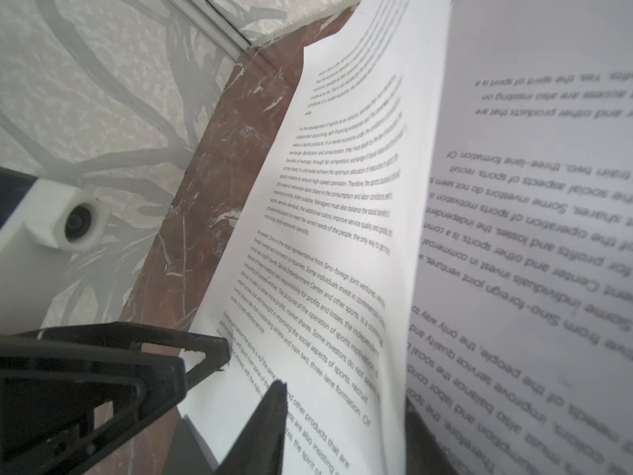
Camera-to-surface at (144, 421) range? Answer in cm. 10.2
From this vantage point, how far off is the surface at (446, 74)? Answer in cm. 13.1
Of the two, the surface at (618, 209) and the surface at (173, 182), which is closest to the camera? surface at (618, 209)
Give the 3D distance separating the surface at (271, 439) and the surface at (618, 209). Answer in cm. 11.5
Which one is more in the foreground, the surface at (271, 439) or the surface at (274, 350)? surface at (271, 439)
